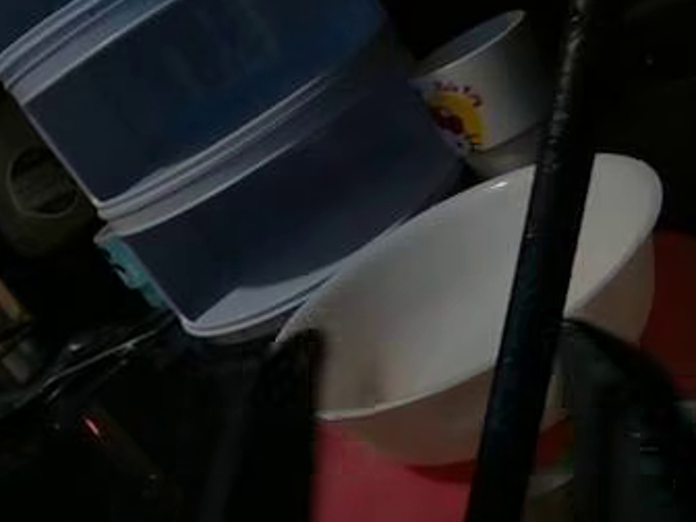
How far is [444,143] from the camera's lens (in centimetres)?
52.3

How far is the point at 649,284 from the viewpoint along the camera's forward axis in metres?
0.245

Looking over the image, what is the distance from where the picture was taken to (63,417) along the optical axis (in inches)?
24.51

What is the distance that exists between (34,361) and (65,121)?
0.279m

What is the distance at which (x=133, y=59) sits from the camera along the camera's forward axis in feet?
1.532

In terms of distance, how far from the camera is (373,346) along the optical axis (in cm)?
33.6

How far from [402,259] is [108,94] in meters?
0.225

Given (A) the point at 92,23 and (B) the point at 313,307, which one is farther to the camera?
(A) the point at 92,23

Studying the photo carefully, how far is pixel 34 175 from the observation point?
2.305ft

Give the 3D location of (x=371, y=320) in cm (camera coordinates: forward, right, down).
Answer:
(34.3, 1.0, 2.3)

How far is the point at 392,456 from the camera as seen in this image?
0.861 feet

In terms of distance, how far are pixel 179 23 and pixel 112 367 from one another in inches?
11.80

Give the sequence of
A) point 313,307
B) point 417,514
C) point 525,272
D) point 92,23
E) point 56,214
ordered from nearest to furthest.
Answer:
point 525,272 → point 417,514 → point 313,307 → point 92,23 → point 56,214

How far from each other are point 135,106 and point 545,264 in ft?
1.376

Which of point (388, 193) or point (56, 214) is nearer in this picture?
point (388, 193)

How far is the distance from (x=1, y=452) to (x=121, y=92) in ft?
1.022

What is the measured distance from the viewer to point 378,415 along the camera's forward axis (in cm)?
23.9

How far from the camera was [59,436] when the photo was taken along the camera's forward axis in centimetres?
59.1

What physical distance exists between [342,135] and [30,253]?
0.358 m

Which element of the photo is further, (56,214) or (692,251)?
(56,214)

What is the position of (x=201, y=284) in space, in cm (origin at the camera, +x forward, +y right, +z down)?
(55.5, -9.5, 1.4)

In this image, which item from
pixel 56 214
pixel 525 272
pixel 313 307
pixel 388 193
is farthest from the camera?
pixel 56 214

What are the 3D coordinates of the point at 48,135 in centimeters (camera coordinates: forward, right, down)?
(50.1, -17.8, -7.5)
